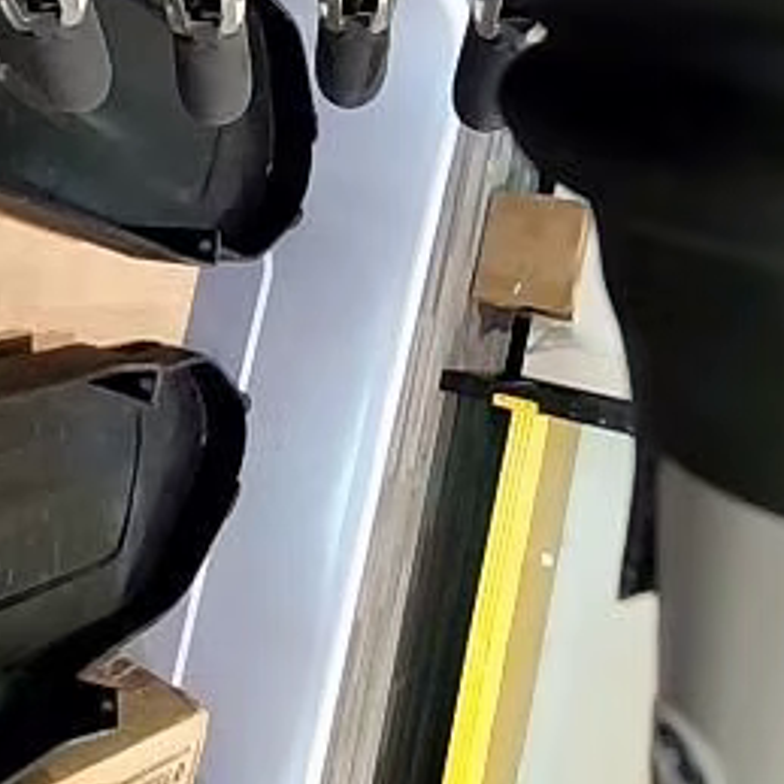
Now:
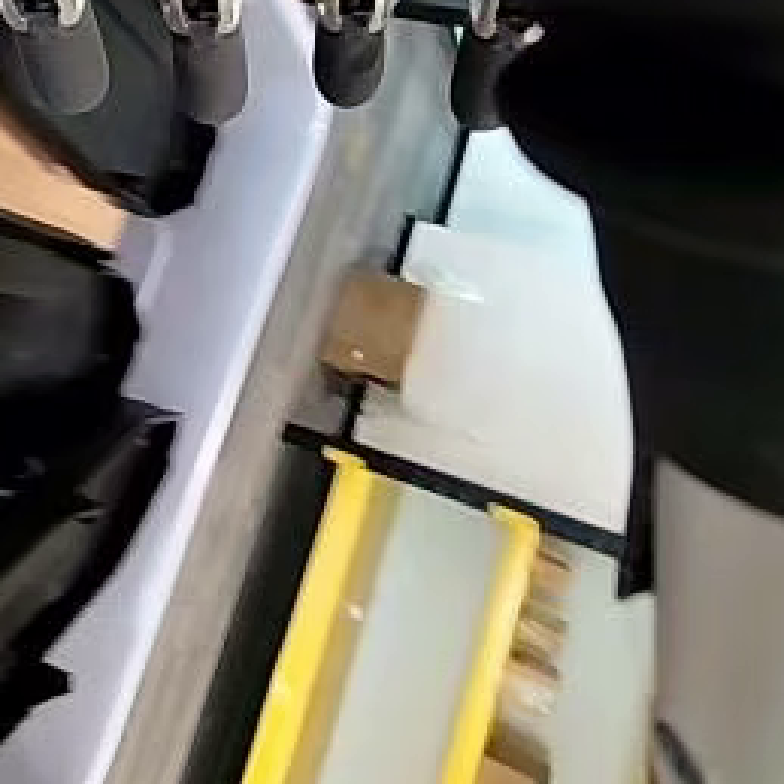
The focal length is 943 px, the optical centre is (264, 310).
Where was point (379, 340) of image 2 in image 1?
[541, 269]
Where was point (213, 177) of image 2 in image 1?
[312, 179]
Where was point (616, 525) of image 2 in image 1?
out of view
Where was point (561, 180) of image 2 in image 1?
on the gripper
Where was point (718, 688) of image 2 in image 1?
on the gripper
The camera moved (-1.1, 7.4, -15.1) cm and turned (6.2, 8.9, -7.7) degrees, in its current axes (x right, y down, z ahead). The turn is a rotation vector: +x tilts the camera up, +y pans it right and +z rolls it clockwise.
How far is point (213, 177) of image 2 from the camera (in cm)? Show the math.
Same point in image 1: (312, 179)
Lens distortion: small
Corrected for the turn = (312, 179) rotated by (-6.2, -8.9, 7.7) degrees = (176, 279)
Parallax in y = 279 - 177 = 102 px
Pixels from centre = 279 - 310 = -31 px
Depth = (focal length · move down - pixels from centre · move ahead) / parallax = (943 · 7.4 - (-31) · (-15.1)) / 102 = (6978.2 - 468.1) / 102 = 6510.1 / 102 = 63.8 cm
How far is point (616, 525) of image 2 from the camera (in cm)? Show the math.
Same point in image 1: out of view, so can't triangulate
Estimated depth ≈ 161.8 cm
